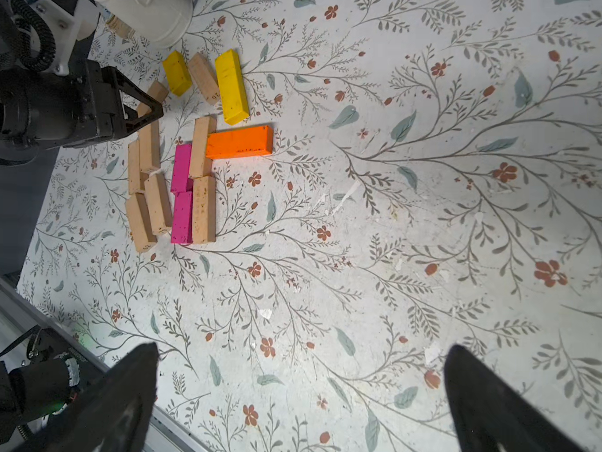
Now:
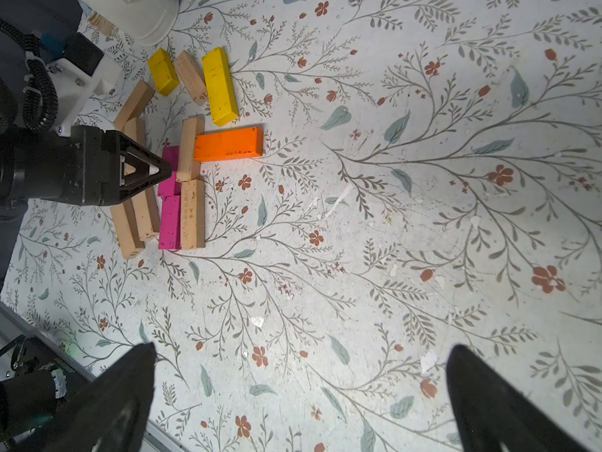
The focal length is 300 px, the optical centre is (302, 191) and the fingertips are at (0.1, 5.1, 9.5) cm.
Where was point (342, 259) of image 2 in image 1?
[349, 253]
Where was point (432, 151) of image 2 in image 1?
[437, 149]
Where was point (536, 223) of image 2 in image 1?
[538, 219]
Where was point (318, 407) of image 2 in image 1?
[324, 397]
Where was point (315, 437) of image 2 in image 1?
[320, 426]
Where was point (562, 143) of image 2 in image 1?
[565, 141]
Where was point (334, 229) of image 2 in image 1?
[341, 224]
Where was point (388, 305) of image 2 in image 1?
[393, 298]
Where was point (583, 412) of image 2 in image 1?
[584, 403]
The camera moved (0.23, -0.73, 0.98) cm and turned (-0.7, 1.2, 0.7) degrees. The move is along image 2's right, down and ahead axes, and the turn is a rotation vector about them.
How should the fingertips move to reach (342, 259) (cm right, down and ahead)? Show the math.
In image 1: (349, 253)
Lens distortion: small, but non-square pixels can throw off triangulation
Depth by eye ≈ 28.0 cm
Right of the camera ≈ 3.7 cm
Down from the camera ≈ 5.9 cm
From the fingertips = (right, down, depth) − fingertips = (3.7, 5.9, 28.0) − (0.1, 5.1, 9.5) = (3.6, 0.8, 18.5) cm
Would the fingertips close on that exact spot? no
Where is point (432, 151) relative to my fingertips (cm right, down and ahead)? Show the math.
In image 1: (437, 149)
Lens distortion: small
Without the rotation = (437, 149) rotated by (0.7, -1.2, -0.7) degrees = (429, 144)
Parallax in y = 144 − 151 = -7 px, too small to triangulate
Depth by eye ≈ 26.1 cm
Right of the camera ≈ 11.3 cm
Down from the camera ≈ -3.3 cm
From the fingertips = (right, down, depth) − fingertips = (11.3, -3.3, 26.1) − (0.1, 5.1, 9.5) = (11.2, -8.4, 16.6) cm
Would the fingertips close on that exact spot? no
